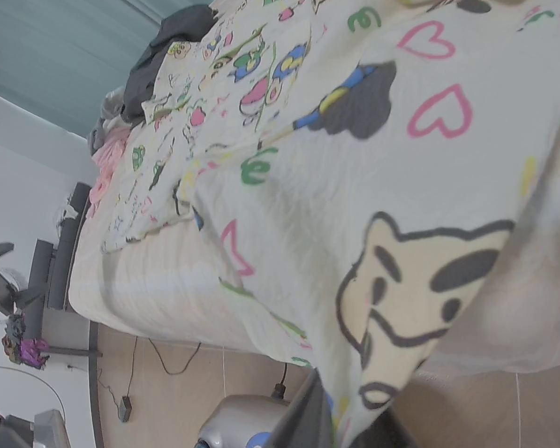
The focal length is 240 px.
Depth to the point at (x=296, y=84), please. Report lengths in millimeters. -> The z-distance from the camera to the point at (x=296, y=84) is 125 millimeters.
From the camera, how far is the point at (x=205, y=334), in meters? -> The z-distance from the camera to the point at (x=205, y=334) is 0.188 meters.
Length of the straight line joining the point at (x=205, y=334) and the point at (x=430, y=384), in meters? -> Measured in 3D, the distance from the point at (x=205, y=334) to the point at (x=430, y=384) is 0.422 meters.
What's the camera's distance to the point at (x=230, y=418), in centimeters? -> In camera coordinates, the point at (x=230, y=418) has a depth of 33.8 centimeters.
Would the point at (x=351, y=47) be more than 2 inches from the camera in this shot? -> yep
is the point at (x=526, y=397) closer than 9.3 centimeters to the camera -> nope
